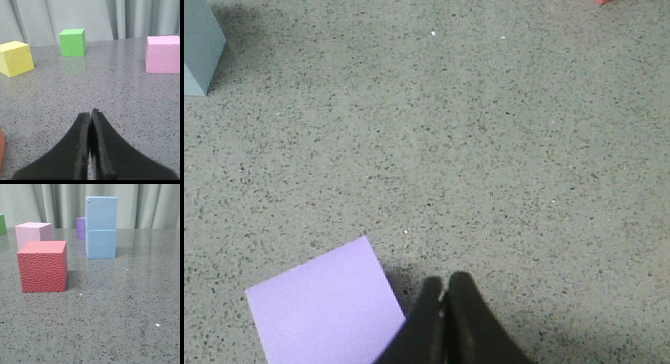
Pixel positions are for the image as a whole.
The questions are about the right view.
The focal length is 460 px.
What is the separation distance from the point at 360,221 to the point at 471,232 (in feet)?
0.238

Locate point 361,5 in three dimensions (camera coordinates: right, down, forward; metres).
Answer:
(-0.057, -0.154, 0.410)

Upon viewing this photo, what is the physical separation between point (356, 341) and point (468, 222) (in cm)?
12.0

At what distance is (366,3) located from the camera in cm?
41.1

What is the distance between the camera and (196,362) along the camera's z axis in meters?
0.262

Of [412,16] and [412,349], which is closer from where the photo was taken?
[412,349]

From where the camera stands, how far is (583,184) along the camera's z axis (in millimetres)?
317

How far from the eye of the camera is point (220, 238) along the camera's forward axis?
11.77 inches

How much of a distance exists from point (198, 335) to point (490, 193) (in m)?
0.194

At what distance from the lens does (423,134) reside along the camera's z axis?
34.0 cm

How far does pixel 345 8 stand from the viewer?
407 millimetres

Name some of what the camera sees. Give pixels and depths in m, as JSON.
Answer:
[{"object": "lilac cube", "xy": [324, 319], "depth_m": 0.213}]

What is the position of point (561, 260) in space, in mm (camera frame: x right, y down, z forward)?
(85, 50, 289)

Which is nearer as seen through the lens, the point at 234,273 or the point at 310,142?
the point at 234,273

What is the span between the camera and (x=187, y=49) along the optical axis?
33.2 centimetres

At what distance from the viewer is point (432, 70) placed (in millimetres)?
371

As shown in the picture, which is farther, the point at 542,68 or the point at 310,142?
the point at 542,68

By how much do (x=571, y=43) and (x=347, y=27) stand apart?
0.619 feet
